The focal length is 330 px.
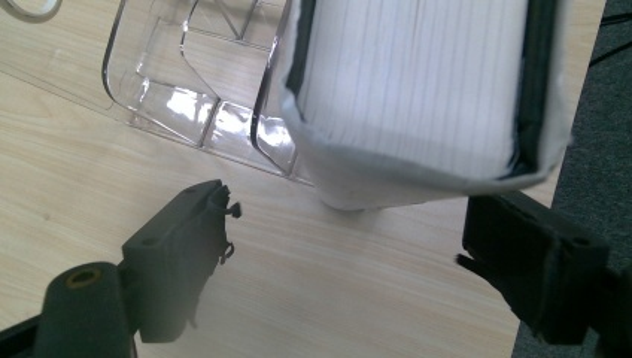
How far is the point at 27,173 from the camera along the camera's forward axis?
293mm

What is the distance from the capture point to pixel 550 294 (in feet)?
0.219

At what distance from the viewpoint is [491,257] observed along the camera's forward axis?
8.5 centimetres

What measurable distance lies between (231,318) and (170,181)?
0.412 feet

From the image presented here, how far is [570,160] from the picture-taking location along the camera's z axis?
880 mm

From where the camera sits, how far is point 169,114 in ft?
0.932

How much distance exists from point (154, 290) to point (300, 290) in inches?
8.00

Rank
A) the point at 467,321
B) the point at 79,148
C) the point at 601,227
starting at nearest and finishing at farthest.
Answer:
the point at 467,321, the point at 79,148, the point at 601,227

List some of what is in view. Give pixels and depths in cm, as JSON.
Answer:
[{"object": "rack", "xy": [185, 90], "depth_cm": 28.5}]

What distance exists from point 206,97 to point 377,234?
0.186 m

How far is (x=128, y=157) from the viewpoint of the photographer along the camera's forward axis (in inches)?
11.18

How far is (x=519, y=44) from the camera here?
5.3cm

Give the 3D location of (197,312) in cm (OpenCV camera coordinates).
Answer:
(-9.6, 10.9, 26.3)

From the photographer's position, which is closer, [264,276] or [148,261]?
[148,261]

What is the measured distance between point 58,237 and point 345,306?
0.255m

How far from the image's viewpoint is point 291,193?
266mm

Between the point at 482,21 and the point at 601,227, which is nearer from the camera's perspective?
the point at 482,21

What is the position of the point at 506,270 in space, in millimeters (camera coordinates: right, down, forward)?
(47, 23, 79)
